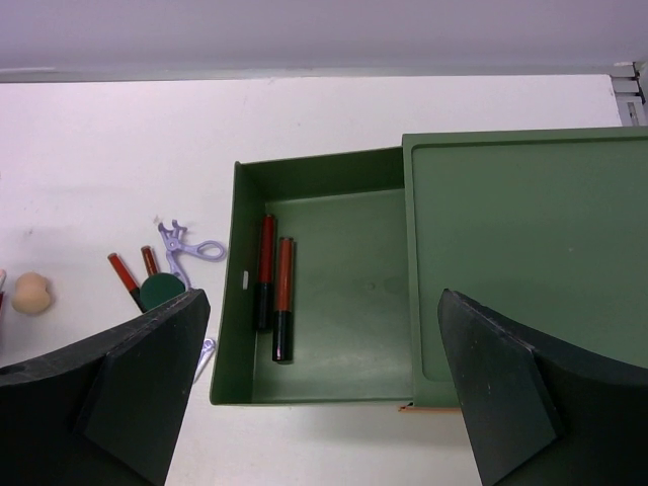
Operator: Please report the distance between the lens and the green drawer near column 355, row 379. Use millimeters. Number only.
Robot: 294
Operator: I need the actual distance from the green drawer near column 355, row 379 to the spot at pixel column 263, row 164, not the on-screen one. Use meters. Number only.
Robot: 0.181
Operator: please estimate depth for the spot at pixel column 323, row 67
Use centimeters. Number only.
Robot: 64.0
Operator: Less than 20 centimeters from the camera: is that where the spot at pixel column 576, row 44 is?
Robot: No
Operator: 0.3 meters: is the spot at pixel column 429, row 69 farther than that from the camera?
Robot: Yes
